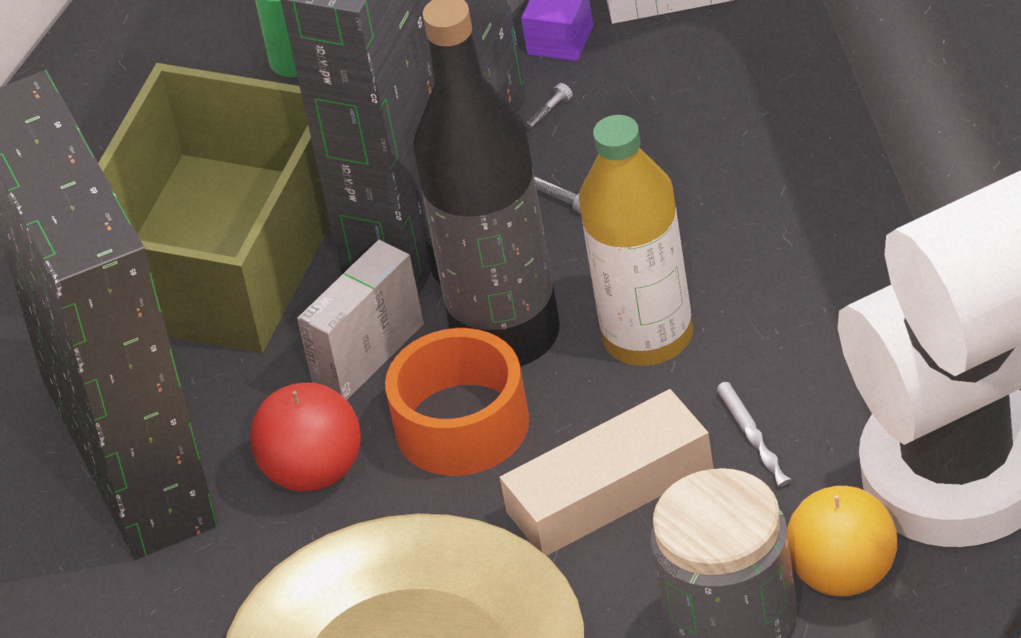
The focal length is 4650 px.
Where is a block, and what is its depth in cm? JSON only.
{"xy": [605, 472], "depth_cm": 308.4}
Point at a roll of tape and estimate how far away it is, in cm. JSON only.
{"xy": [448, 369], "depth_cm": 319.3}
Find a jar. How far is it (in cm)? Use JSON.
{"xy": [723, 558], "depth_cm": 292.8}
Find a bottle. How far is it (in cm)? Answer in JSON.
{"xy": [482, 196], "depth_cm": 309.1}
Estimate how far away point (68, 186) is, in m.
2.998
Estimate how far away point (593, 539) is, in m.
3.092
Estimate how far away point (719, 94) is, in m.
3.373
